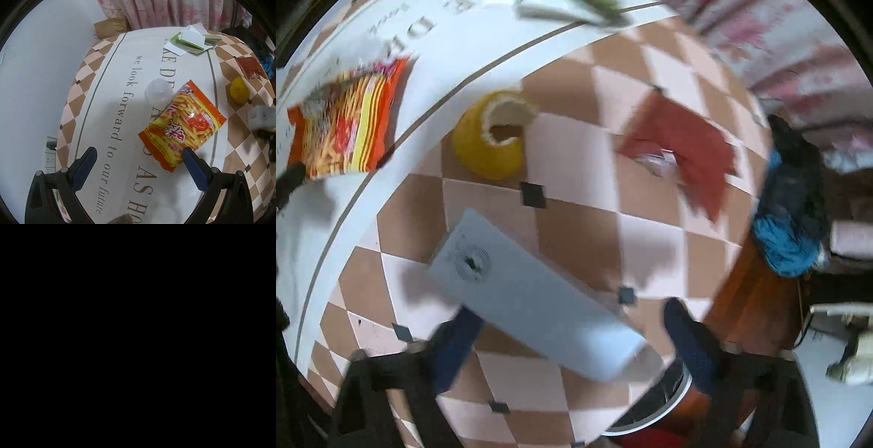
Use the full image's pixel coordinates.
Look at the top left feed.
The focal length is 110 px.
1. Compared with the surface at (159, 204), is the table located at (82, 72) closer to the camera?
No
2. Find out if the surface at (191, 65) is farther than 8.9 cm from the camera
Yes
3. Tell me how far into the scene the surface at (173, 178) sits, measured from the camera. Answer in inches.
About 5 in.
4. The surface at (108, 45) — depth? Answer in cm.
The camera is 26 cm from the surface at (108, 45).
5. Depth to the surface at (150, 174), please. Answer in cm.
That's 13 cm.
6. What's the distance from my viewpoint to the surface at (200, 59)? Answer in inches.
It's roughly 7 in from the lens.
